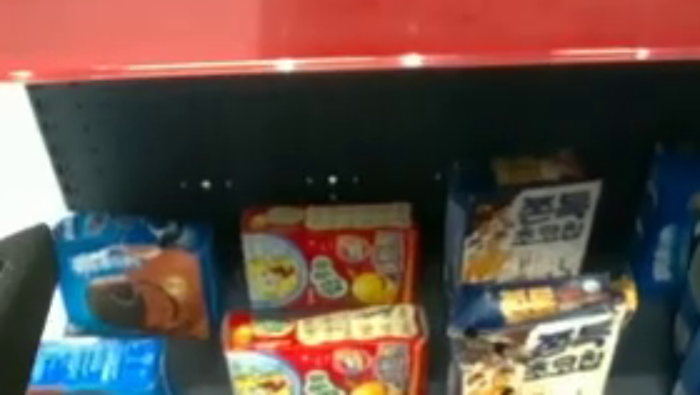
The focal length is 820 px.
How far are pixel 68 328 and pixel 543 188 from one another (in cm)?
41.9

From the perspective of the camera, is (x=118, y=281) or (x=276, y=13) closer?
(x=276, y=13)

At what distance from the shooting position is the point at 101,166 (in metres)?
0.768

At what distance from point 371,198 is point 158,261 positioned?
0.726 ft

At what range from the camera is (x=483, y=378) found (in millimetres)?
548

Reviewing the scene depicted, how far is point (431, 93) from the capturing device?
732mm

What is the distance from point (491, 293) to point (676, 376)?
233mm

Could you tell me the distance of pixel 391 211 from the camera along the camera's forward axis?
711 mm

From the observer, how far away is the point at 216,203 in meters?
0.797

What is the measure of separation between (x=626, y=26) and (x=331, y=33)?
0.116 metres

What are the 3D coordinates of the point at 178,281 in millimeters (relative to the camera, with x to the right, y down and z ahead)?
(-145, 70, 681)

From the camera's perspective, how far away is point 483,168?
65.0cm

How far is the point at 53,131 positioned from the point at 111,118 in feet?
0.180

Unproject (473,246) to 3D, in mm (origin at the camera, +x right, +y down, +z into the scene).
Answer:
(94, 40, 658)

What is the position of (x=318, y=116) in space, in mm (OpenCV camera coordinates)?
(-31, -69, 742)

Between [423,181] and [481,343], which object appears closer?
[481,343]

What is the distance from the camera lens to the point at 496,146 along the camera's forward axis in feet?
2.506

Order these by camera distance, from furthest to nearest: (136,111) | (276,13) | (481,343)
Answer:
(136,111)
(481,343)
(276,13)

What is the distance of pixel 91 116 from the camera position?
0.737 m

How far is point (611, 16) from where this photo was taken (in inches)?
13.47

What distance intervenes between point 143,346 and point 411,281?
24.8 cm

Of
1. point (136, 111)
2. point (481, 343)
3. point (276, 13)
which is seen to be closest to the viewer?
point (276, 13)
